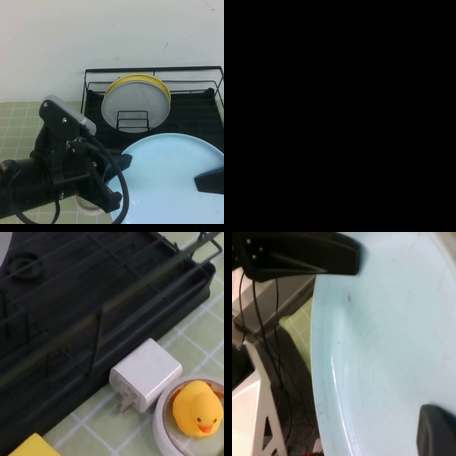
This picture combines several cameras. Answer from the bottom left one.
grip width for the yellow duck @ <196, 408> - 5cm
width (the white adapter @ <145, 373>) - 6cm
